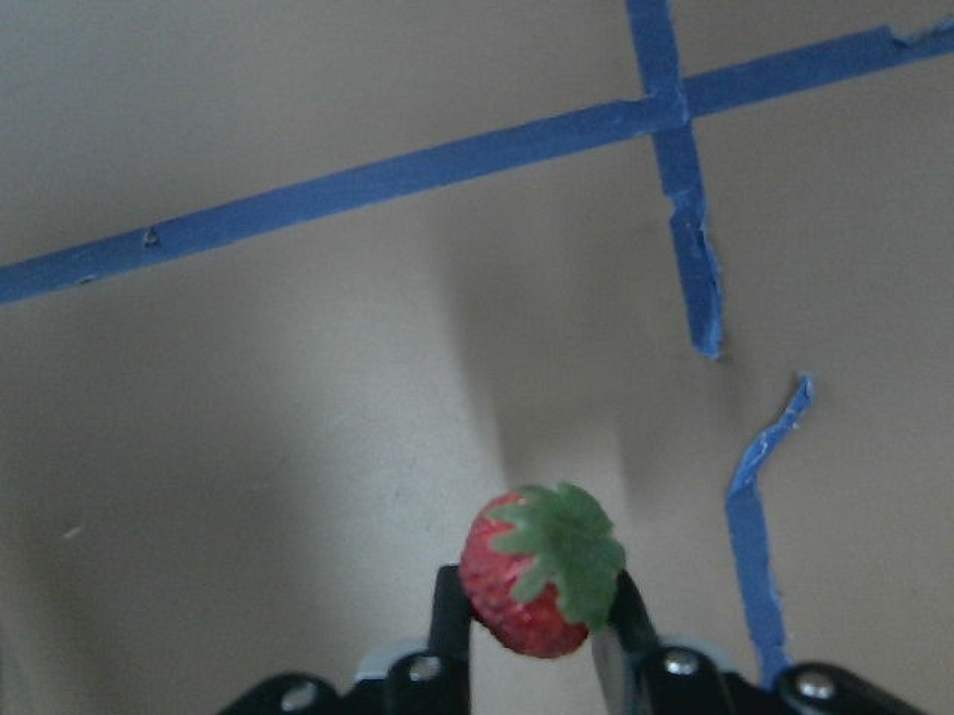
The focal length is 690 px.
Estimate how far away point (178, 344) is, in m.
0.19
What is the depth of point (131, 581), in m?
0.20
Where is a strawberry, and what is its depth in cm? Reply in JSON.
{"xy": [541, 557], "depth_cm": 13.1}
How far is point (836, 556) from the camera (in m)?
0.18
